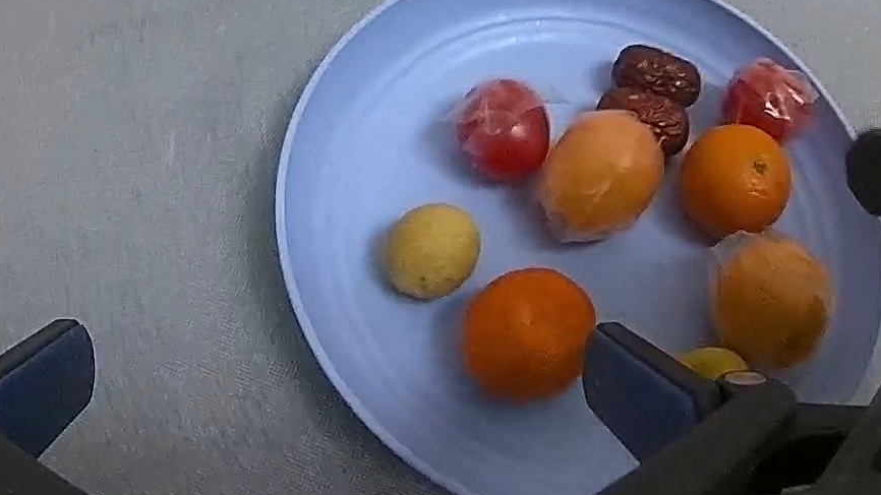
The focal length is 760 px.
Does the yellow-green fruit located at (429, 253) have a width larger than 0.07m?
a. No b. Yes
a
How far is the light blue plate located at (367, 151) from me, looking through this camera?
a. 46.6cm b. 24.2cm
b
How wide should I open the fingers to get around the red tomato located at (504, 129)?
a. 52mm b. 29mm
b
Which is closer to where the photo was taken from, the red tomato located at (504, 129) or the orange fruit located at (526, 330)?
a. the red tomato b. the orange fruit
b
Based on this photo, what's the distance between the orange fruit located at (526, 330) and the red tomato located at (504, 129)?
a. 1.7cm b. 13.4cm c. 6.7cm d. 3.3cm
c
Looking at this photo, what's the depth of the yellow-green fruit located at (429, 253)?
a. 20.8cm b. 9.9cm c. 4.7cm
a
